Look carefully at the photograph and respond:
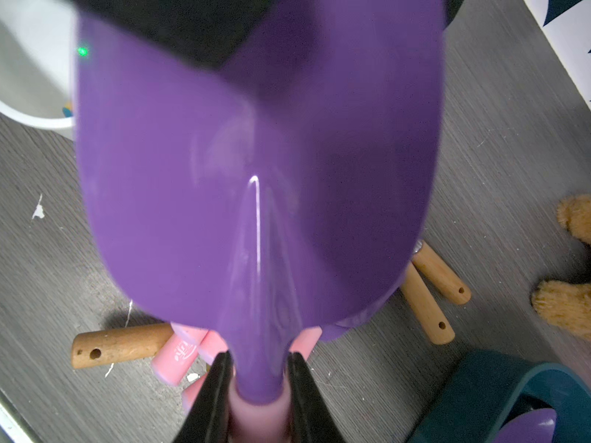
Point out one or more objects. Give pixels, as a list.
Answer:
- purple shovel (255, 172)

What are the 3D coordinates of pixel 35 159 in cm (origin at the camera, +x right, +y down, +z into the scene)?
(-22.4, -5.0, 18.7)

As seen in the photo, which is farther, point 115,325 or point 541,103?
point 541,103

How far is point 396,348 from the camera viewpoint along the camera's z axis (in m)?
0.277

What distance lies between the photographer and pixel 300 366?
0.269ft

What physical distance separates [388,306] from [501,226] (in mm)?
176

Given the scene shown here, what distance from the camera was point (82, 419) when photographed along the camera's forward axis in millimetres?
185

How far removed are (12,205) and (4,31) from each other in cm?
13.9

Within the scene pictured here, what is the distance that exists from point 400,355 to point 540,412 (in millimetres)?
159

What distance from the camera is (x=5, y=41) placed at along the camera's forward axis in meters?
0.181

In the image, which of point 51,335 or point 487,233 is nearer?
point 51,335

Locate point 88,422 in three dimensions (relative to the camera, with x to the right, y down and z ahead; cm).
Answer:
(-17.4, 15.8, 18.6)

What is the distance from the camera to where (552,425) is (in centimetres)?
29.7

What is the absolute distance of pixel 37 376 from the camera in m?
0.177

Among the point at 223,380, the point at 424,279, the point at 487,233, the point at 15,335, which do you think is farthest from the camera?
the point at 487,233

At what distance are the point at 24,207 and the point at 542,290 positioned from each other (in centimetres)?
53.9

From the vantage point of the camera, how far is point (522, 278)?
1.103ft

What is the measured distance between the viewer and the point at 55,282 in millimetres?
186
